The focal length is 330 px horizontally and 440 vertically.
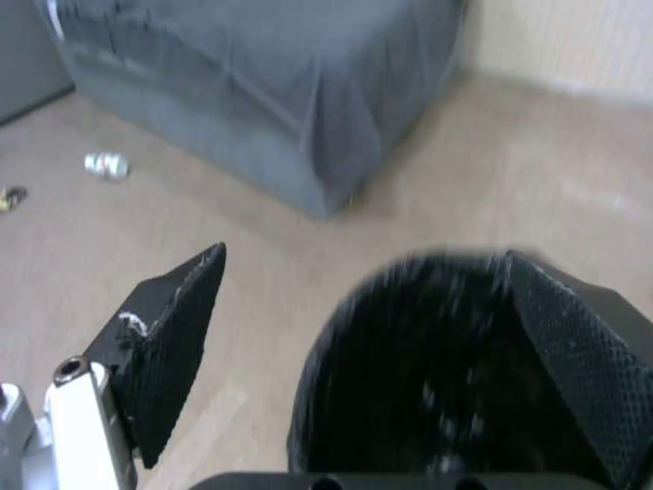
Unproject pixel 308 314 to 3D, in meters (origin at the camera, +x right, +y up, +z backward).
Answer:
(-0.034, -0.088, -0.602)

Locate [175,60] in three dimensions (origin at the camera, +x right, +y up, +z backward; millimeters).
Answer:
(-349, 324, -769)

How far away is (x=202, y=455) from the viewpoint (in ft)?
1.543

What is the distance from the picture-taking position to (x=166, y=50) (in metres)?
0.776

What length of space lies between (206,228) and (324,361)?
23.44 inches

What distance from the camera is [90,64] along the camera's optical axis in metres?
1.166

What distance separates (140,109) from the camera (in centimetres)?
108.3

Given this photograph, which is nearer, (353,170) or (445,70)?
(353,170)

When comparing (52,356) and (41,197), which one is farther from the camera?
(41,197)

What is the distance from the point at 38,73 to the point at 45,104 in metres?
0.091

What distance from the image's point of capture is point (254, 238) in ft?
2.437

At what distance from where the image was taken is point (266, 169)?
2.543 feet

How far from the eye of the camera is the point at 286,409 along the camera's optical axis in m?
0.502

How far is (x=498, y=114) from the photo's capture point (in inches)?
36.52

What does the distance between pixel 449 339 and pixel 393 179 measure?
0.520 meters

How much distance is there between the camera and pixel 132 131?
3.752 feet

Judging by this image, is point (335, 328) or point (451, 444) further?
point (451, 444)

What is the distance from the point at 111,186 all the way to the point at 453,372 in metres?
0.982

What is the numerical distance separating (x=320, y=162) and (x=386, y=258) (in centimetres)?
19.3

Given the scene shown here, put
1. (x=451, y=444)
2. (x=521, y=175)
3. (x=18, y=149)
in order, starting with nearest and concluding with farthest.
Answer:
1. (x=451, y=444)
2. (x=521, y=175)
3. (x=18, y=149)

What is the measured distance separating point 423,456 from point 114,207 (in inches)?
34.43

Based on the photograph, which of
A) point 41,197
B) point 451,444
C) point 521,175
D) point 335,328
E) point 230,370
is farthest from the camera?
point 41,197

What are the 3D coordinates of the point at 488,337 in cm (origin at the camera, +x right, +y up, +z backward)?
(15.1, -6.3, -31.5)
